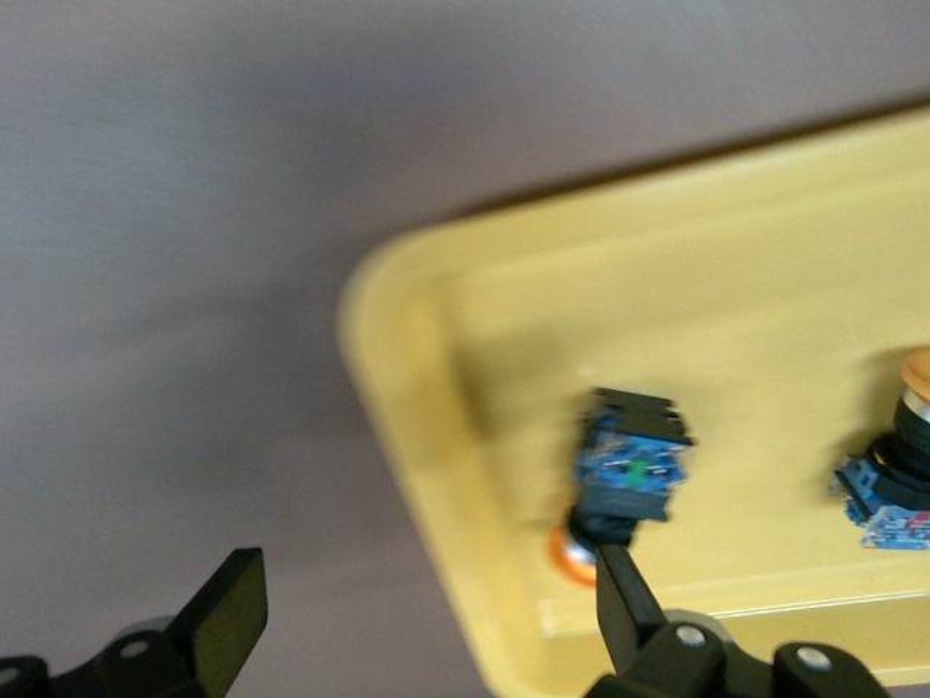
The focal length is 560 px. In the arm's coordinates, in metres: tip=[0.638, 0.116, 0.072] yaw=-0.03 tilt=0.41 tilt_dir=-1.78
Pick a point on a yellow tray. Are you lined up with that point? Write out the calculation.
Yellow tray: at (750, 287)
Spot straight below the gripper: (451, 420)
Error right in the image ≈ 0.106 m
Error up in the image ≈ 0.054 m
Image right, in the arm's axes = (cos(yaw), sin(yaw)) = (cos(-0.03), sin(-0.03)) = (1.000, -0.030)
Image up, in the arm's axes = (-sin(yaw), cos(yaw)) = (0.030, 1.000)
Move = error right × image right + error up × image up = 0.106 × (1.000, -0.030) + 0.054 × (0.030, 1.000) = (0.108, 0.051) m
New position = tip + move = (0.638, 0.116) + (0.108, 0.051) = (0.746, 0.167) m
Distance to move = √(0.108² + 0.051²) = 0.119 m
Lined up (within 0.02 m)? 0.119 ≥ 0.02, so no
